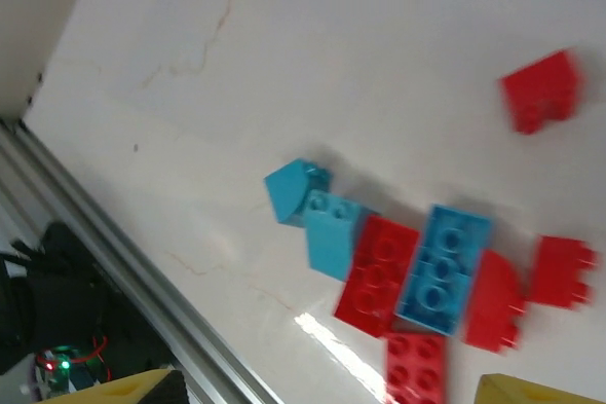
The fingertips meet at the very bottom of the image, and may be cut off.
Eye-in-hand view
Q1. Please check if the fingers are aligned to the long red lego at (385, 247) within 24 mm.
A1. no

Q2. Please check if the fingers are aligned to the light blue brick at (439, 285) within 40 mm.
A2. no

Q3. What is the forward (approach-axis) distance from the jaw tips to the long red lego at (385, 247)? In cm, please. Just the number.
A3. 14

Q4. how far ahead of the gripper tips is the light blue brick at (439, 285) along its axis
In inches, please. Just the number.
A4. 5

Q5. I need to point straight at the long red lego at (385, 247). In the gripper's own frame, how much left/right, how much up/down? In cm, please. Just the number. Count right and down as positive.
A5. [3, 3]

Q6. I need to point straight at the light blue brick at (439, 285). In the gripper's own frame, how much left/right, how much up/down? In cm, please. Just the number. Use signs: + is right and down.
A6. [6, 4]

